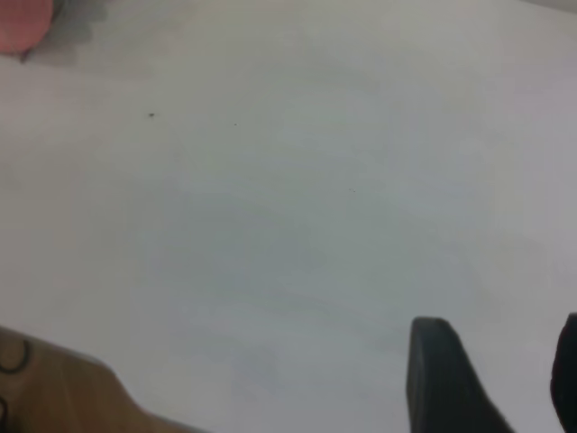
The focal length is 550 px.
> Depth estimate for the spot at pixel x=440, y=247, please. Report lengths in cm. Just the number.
49.5
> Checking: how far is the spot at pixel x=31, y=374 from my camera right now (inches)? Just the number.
16.6
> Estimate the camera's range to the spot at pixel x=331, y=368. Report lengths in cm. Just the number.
43.2
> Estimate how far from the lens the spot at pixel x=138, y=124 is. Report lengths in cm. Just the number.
55.7
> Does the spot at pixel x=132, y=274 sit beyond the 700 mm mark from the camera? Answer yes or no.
no
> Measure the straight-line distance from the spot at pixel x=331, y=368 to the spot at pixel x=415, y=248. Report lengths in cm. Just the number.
13.6
